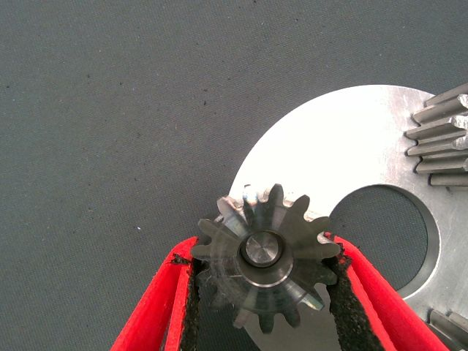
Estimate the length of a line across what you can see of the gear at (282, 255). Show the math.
Real span ≈ 4.0 cm
Edge pixels: (198, 276), (333, 243)
Span in the image = √((333 - 198)² + (276 - 243)²) = 139 px
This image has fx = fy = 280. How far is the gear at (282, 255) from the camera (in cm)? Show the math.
Distance from the camera = focal length × real span / span in the image = 280 × 4.0 / 139 = 8.1 cm
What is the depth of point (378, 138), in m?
0.12
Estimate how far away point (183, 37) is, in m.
0.13
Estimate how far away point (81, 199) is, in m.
0.12
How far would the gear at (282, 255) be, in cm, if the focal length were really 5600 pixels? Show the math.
Distance from the camera = focal length × real span / span in the image = 5600 × 4.0 / 139 = 161.2 cm
